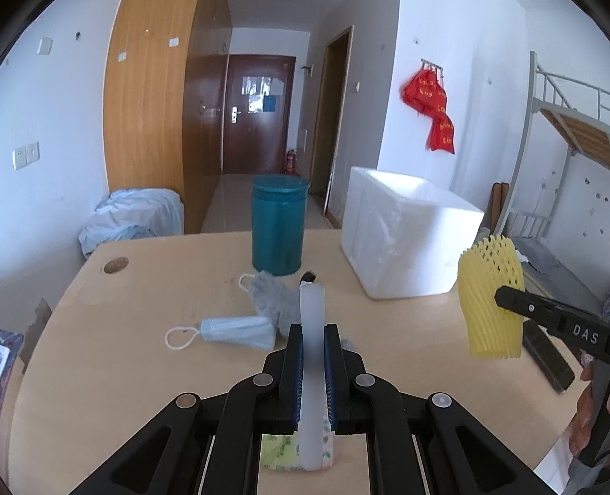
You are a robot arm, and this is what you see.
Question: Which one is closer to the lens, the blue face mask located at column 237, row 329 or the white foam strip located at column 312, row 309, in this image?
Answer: white foam strip

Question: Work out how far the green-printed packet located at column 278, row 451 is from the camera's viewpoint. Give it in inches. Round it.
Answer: 6

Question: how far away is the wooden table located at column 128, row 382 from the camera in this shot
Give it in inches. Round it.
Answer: 8

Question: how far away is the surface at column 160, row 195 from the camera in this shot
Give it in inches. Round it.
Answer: 51

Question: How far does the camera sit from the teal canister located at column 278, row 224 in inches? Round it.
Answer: 14

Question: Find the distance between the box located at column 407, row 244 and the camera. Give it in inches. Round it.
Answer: 12

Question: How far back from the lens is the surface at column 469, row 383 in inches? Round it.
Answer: 9

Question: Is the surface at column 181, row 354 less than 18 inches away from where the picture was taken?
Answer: Yes

